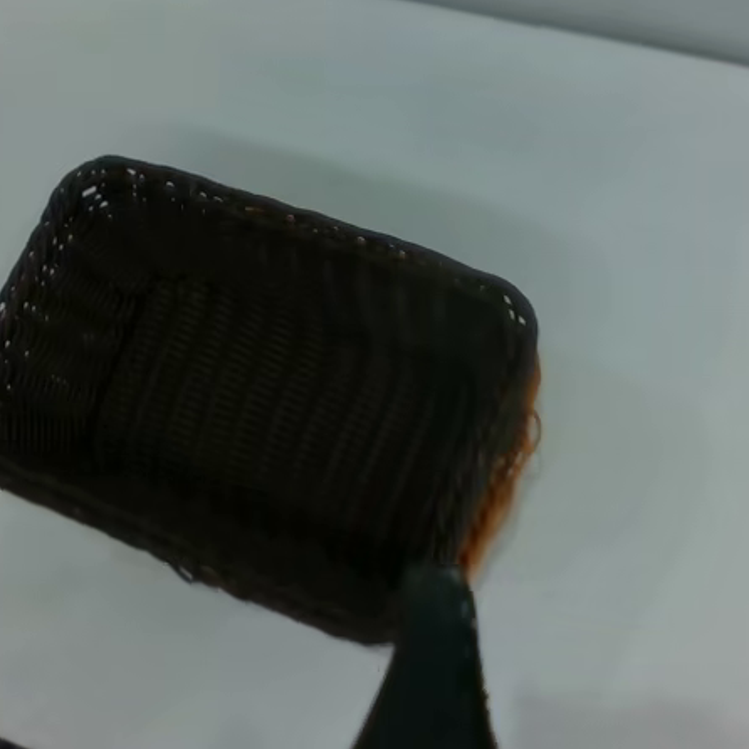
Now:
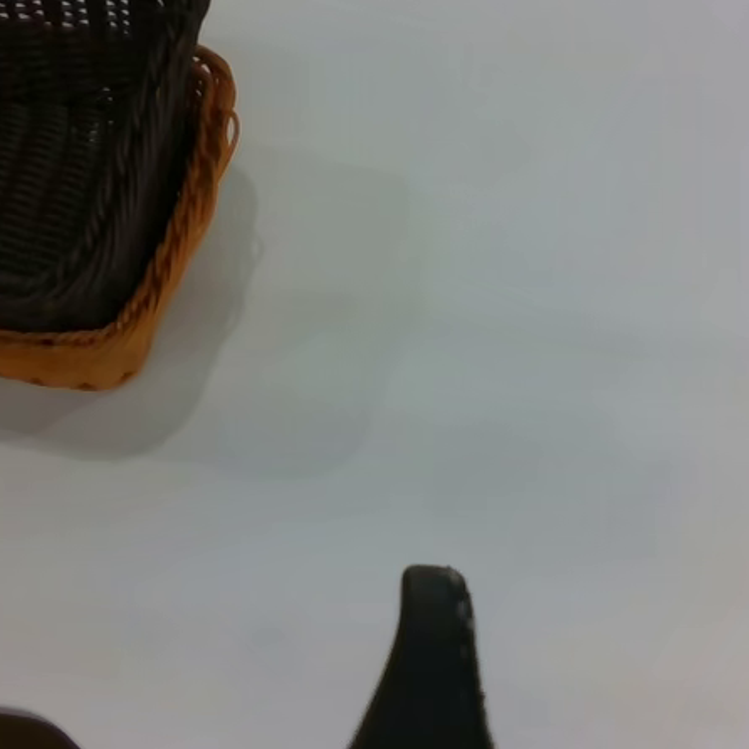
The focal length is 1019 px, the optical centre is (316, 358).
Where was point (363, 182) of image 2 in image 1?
[640, 380]
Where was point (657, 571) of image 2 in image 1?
out of view
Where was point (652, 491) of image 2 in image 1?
out of view
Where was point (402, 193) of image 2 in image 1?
[676, 398]
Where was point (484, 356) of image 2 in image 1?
[731, 581]
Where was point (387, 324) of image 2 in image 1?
[642, 535]
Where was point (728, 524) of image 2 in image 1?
out of view
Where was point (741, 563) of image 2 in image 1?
out of view
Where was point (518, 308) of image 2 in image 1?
out of view
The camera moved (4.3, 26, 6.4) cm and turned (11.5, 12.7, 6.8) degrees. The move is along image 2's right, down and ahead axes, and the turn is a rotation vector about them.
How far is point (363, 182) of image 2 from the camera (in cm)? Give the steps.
Match in image 1: (640, 380)
Lens distortion: small
Corrected for the turn = (640, 380) rotated by (-11.5, -12.7, -6.8) degrees = (420, 558)
Parallax in y = 558 − 182 = 376 px
Pixels from centre = 558 − 358 = 200 px
Depth = (focal length × move down − pixels from centre × move ahead) / parallax = (1019 × 26 − 200 × 6.4) / 376 = (26494 − 1280) / 376 = 25214 / 376 = 67.1 cm
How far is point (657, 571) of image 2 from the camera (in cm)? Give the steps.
Match in image 1: out of view, so can't triangulate
Depth by eye ≈ 55.9 cm
